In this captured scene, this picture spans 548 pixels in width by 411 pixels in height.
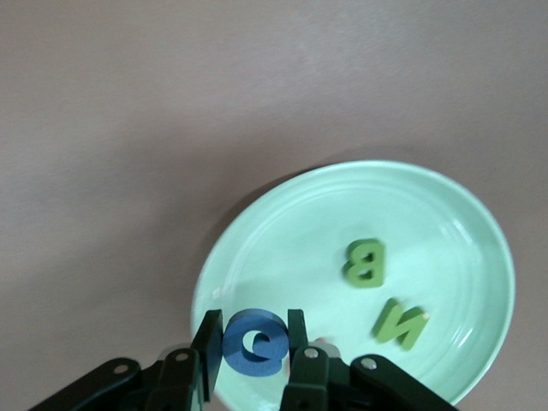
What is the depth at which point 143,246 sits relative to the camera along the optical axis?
207mm

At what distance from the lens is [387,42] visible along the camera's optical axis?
0.184 m

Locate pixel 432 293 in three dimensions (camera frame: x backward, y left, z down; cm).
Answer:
(-22.3, -10.6, 5.9)

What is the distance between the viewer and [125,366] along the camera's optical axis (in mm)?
109

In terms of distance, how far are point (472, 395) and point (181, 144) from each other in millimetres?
284

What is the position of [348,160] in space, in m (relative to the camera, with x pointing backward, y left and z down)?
(-0.201, -0.044, -0.028)

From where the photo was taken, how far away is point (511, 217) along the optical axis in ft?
0.714

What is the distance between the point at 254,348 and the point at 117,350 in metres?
0.131

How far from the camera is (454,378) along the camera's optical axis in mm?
225

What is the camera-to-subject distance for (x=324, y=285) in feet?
0.713

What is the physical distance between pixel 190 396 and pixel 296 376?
0.033 meters

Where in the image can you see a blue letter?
[252,344]

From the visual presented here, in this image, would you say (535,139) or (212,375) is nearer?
(212,375)

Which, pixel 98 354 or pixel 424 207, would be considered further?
pixel 98 354

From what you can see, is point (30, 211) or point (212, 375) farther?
point (30, 211)

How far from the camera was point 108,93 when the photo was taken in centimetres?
18.2

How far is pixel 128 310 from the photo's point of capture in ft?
0.716

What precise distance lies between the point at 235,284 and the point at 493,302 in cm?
16.5
